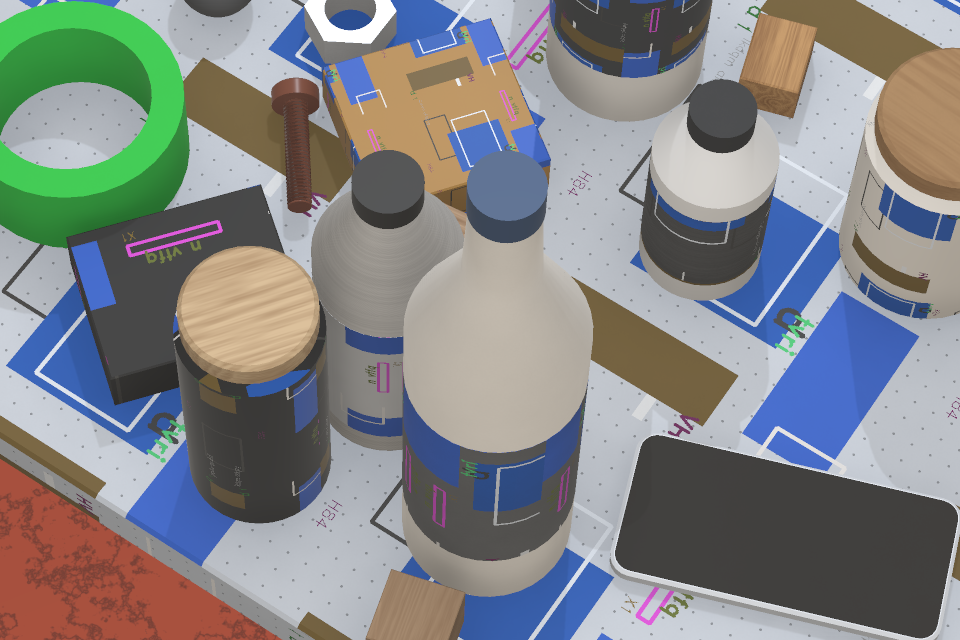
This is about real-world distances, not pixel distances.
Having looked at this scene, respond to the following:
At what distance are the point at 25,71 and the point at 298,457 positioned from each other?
0.849 feet

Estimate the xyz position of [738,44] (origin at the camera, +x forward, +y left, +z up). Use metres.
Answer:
(1.618, -0.125, 0.134)

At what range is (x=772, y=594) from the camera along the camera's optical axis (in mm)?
1476

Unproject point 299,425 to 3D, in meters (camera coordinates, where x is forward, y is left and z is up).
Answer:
(1.416, 0.077, -0.045)

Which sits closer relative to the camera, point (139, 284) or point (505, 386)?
point (505, 386)

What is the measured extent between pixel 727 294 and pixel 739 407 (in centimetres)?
5.8

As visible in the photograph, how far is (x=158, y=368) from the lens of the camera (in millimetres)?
1501

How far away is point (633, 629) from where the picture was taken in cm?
147.6

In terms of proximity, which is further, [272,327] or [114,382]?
[114,382]

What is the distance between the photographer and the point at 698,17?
5.052 feet

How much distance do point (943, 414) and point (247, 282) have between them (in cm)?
34.8

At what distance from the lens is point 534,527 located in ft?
4.679

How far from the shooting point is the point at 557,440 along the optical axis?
1.360 metres

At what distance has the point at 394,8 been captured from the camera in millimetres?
1598

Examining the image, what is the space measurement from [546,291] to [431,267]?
0.111 meters

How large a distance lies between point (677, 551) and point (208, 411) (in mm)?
228

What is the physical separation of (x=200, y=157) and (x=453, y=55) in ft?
0.424

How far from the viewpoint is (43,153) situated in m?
1.580

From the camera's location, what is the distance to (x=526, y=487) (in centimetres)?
138.4

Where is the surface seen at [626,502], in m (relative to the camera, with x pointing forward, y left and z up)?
(1.495, -0.066, -0.082)
